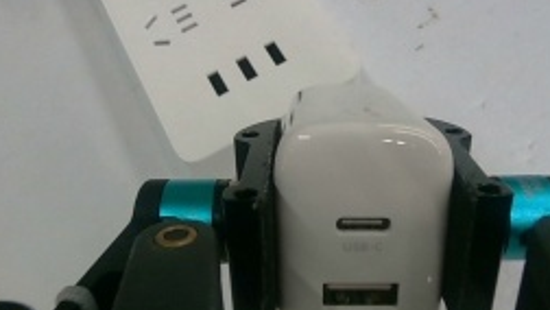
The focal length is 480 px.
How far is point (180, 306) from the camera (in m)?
0.060
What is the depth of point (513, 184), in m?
0.091
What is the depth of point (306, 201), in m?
0.091
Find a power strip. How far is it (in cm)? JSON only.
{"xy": [230, 38], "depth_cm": 21.0}
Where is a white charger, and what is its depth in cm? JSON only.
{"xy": [363, 160], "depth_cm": 8.6}
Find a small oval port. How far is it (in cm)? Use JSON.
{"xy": [350, 223], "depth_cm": 9.0}
